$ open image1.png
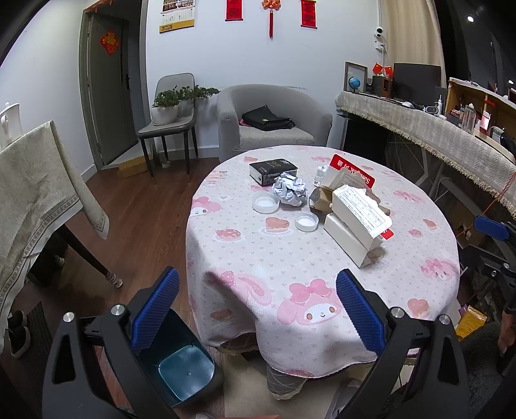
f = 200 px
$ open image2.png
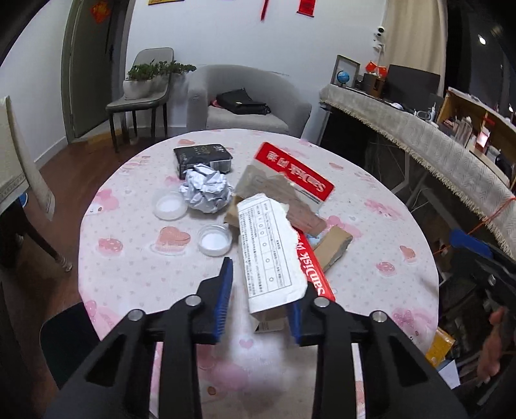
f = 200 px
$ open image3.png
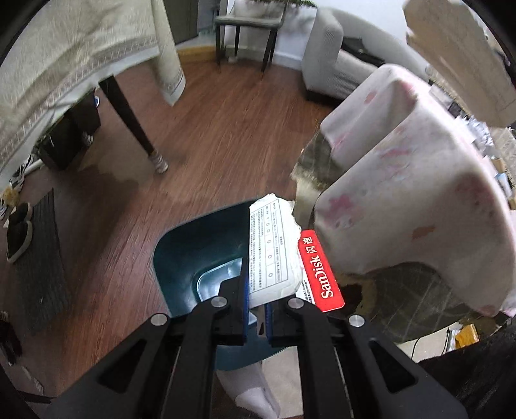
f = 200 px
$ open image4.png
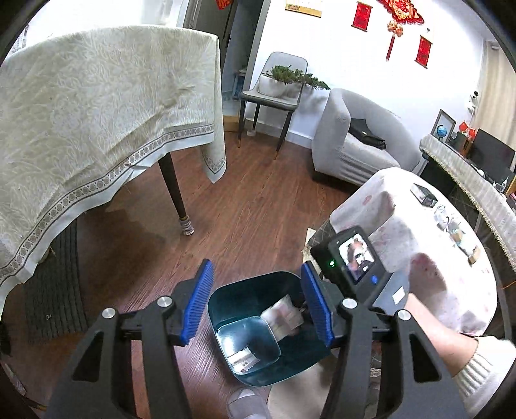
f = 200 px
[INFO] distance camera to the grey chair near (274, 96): 126.8 cm
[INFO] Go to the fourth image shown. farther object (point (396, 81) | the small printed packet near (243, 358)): point (396, 81)
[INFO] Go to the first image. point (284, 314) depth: 15.5 cm
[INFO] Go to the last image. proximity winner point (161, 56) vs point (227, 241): point (161, 56)
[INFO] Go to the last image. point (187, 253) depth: 72.5 cm
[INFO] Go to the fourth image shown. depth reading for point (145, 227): 76.2 cm
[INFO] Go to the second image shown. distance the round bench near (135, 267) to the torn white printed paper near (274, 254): 11.5 cm
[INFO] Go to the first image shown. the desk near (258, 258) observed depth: 20.8 cm
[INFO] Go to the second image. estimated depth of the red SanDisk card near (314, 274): 12.3 cm
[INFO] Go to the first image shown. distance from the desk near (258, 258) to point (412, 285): 18.7 cm
